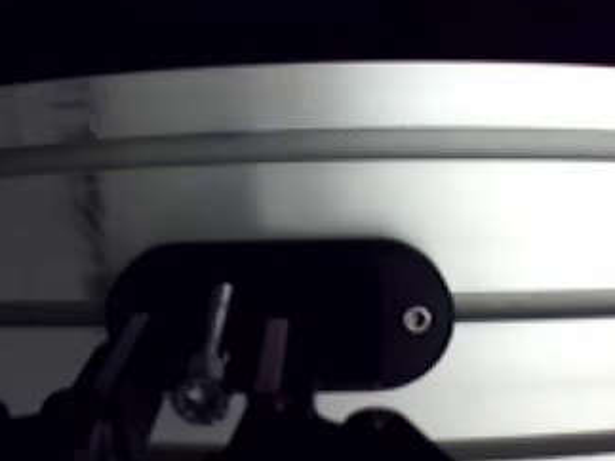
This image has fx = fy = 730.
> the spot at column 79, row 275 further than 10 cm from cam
Yes.
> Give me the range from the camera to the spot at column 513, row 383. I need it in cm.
22.3 cm.
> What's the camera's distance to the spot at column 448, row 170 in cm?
21.1 cm.
